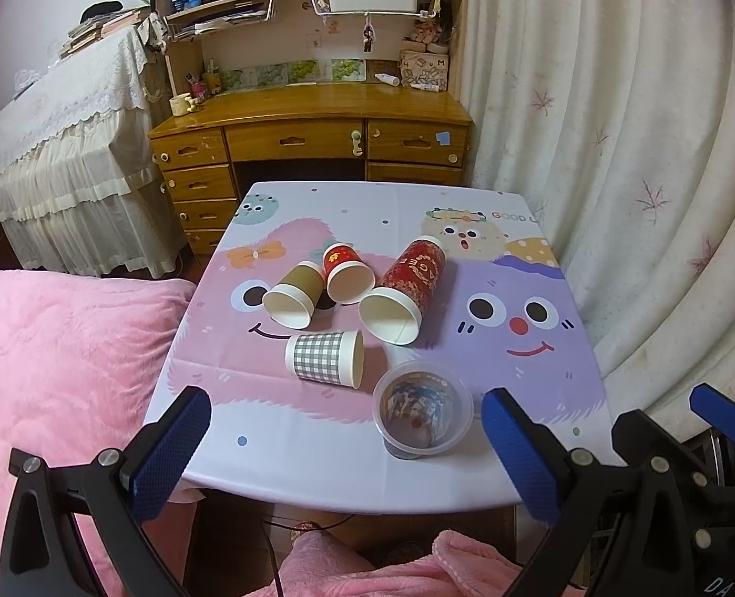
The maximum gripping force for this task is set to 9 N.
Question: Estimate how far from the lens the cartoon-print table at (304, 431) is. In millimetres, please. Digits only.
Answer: 478

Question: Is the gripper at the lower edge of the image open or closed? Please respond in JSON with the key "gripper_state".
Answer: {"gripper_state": "open"}

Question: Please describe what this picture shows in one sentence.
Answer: The picture shows several paper cups and a clear plastic container on a table with a cartoon-patterned cover, with a wooden desk behind it and gripper fingers in the foreground.

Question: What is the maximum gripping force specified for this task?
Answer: The maximum gripping force is 9 N.

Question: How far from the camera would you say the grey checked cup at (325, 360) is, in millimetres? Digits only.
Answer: 458

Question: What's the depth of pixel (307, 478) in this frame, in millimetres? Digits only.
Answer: 430

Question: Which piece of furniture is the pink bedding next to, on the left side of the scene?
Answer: The table with the cartoon cover

